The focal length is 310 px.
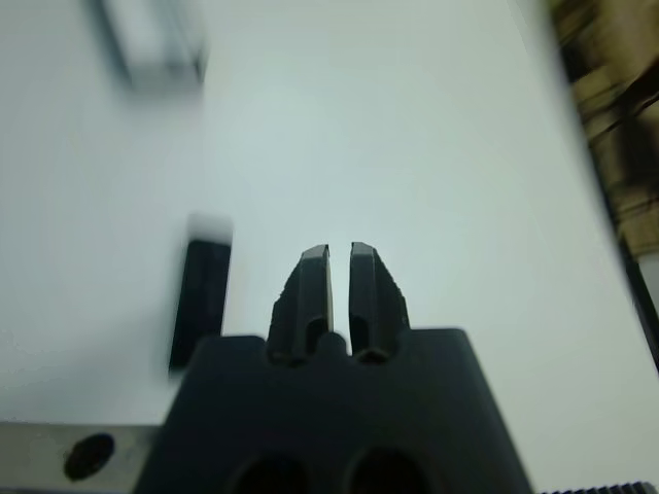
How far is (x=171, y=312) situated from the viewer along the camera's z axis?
196 millimetres

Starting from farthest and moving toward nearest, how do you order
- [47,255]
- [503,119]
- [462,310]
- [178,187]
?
[503,119] → [462,310] → [178,187] → [47,255]

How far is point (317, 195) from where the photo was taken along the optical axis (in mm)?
254

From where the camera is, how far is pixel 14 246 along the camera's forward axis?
0.537 feet

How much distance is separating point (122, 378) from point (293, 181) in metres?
0.175

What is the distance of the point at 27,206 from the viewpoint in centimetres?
16.8

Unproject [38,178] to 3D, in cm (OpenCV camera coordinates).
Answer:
(-17.4, -4.9, 17.1)

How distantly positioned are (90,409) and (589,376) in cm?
52.2

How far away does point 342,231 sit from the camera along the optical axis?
261mm

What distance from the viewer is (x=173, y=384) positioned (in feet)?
0.624

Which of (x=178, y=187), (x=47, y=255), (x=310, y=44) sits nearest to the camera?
(x=47, y=255)

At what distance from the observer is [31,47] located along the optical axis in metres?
0.172

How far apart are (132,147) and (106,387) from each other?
0.485 feet

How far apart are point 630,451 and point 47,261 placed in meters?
0.675

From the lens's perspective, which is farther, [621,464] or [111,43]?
[621,464]

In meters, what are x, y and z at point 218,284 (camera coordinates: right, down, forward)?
(-0.082, 0.014, 0.208)

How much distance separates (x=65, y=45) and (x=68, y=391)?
20.8 centimetres

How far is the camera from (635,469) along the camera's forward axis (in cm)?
41.0

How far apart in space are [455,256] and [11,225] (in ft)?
1.115

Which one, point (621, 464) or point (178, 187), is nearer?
point (178, 187)

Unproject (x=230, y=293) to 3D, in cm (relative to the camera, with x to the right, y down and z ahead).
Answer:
(-7.7, 2.1, 21.3)

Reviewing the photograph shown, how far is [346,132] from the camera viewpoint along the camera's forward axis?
0.274m

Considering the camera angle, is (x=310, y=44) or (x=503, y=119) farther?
(x=503, y=119)
